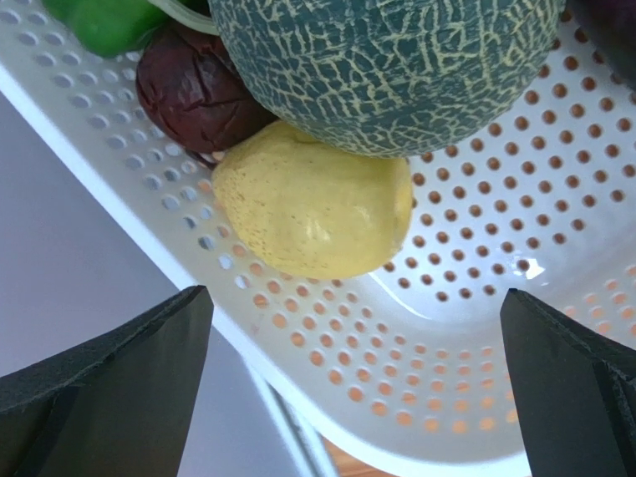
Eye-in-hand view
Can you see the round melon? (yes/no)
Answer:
Yes.
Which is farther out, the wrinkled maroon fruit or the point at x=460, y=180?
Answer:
The point at x=460, y=180.
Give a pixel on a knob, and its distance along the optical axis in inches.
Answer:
No knob in view.
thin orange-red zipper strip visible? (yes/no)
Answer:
No.
